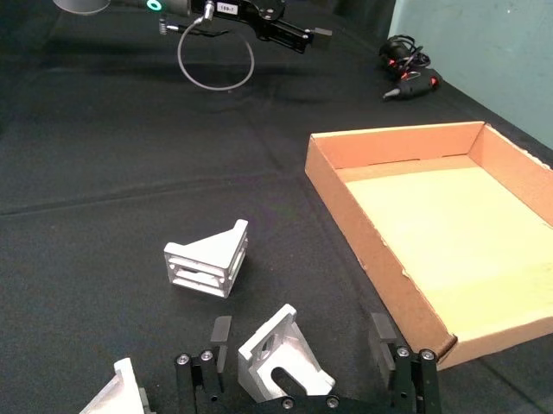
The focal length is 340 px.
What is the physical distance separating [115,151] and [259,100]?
18.6 centimetres

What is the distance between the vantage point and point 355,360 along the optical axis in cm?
19.5

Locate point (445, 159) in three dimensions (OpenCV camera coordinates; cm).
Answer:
(18.4, -5.3, 36.7)

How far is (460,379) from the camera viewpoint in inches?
7.60

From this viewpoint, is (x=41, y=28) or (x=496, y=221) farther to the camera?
(x=41, y=28)

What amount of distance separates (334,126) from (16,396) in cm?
35.6

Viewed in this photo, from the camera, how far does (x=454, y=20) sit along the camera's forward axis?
0.836 m

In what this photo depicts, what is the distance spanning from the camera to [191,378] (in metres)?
0.125

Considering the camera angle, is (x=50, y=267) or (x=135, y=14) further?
(x=135, y=14)

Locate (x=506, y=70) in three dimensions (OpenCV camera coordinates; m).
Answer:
(0.497, -0.297, 0.725)

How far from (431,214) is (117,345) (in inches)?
10.23

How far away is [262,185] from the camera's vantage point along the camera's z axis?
0.991ft

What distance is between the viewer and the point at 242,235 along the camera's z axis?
21.0 centimetres

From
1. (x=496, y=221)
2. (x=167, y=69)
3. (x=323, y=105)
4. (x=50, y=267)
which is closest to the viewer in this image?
(x=50, y=267)

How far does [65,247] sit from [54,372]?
8.8cm

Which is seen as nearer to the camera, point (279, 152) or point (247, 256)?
point (247, 256)

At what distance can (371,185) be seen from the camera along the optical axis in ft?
1.046

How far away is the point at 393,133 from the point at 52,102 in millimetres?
364

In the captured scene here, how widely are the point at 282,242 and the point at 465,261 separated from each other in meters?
0.143

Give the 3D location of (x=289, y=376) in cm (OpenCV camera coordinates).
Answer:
(0.7, 9.2, 18.4)

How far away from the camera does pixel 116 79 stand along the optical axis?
0.425m

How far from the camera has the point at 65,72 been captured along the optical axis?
0.424 meters

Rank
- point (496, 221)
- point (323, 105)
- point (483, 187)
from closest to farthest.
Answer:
point (496, 221) < point (483, 187) < point (323, 105)
